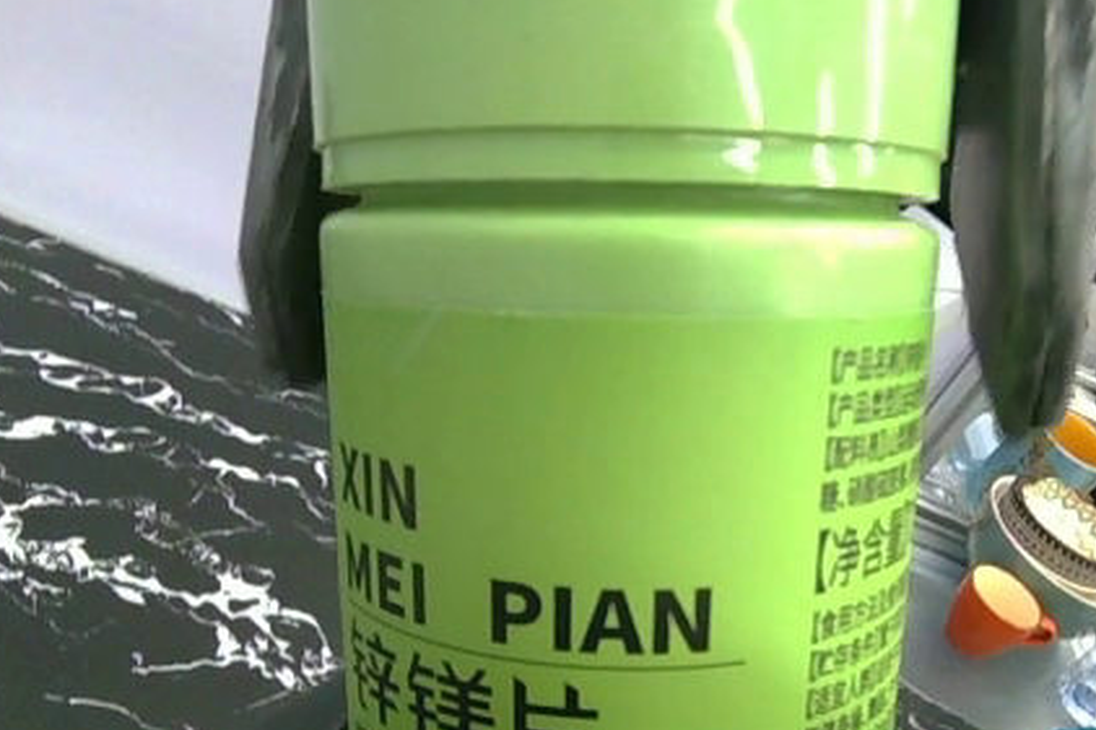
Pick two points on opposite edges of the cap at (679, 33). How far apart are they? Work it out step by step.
Real size ≈ 4.6 cm
Endpoints: (311, 27), (955, 38)
Apparent size = sqrt((955 - 311)^2 + (38 - 27)^2) = 644 px
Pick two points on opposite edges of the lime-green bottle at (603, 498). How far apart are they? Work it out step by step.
Real size ≈ 4.5 cm
Endpoints: (338, 498), (912, 498)
Apparent size = 912 - 338 = 574 px
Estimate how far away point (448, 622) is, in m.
0.07
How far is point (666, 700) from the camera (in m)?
0.07
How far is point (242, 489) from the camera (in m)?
0.59
